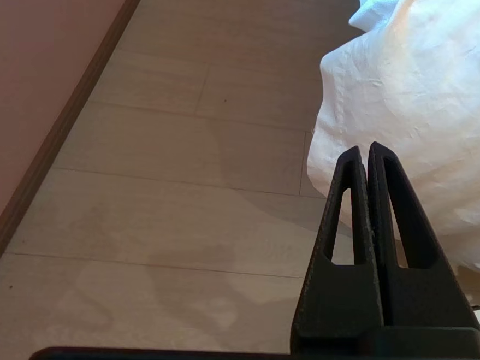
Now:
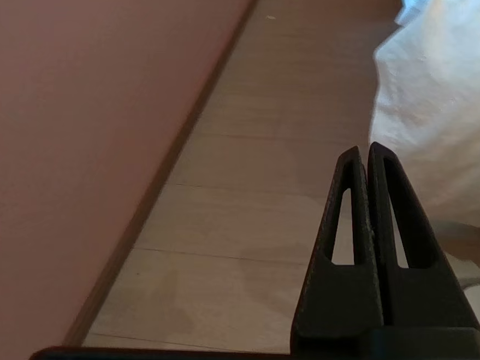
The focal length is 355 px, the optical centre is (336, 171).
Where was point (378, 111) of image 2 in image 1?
[319, 129]
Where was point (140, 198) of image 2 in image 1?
[13, 190]
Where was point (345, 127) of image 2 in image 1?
[278, 106]
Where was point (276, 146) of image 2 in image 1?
[196, 126]
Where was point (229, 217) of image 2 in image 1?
[136, 213]
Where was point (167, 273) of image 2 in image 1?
[55, 284]
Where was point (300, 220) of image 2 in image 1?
[222, 219]
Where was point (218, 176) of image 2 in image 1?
[123, 161]
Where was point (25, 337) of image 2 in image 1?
out of view
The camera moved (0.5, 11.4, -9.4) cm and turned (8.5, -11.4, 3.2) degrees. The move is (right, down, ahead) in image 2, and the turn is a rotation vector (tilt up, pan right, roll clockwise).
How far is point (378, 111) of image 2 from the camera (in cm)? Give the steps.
Match in image 1: (319, 129)
Lens distortion: small
Without the rotation = (319, 129) rotated by (-8.5, 11.4, -3.2) degrees = (389, 181)
Disparity in y = 181 - 111 = 70 px
Pixels from centre = 181 - 171 = 10 px
Depth = (focal length · move down - pixels from centre · move ahead) / disparity = (355 · 11.4 - 10 · (-9.4)) / 70 = (4047 - (-94)) / 70 = 4141 / 70 = 59.2 cm
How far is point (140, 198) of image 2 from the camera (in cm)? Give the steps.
Match in image 1: (13, 190)
Lens distortion: too large to triangulate
Depth by eye ≈ 89.4 cm
